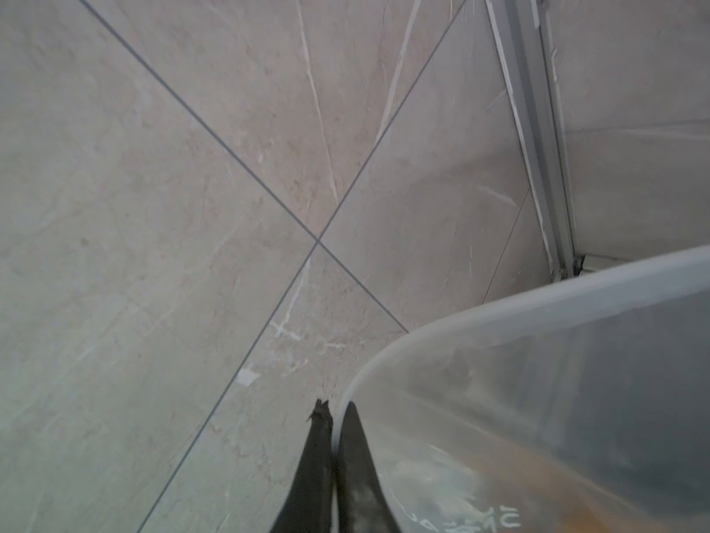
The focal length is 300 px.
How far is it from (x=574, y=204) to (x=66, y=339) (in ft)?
1.829

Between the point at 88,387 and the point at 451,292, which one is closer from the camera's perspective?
the point at 88,387

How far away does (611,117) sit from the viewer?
1.088 feet

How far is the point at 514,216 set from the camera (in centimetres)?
40.0

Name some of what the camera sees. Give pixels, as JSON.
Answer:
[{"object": "clear zipper bag", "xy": [557, 391]}]

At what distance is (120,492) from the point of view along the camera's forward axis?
14.0 cm

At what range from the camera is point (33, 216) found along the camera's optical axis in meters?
0.102

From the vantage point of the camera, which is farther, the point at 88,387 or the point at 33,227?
the point at 88,387

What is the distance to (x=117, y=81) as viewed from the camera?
11.1 cm

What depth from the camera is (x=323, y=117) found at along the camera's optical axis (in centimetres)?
17.7

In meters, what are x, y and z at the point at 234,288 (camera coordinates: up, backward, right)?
(-0.011, -0.159, -0.066)

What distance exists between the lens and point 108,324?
124mm

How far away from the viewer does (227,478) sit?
178 millimetres

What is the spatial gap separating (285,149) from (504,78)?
276 mm

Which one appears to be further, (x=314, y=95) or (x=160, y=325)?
(x=314, y=95)

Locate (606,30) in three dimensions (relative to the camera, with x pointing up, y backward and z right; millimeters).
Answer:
(198, -274, 225)

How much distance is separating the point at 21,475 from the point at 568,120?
1.672 ft

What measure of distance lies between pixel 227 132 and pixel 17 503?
0.170 metres
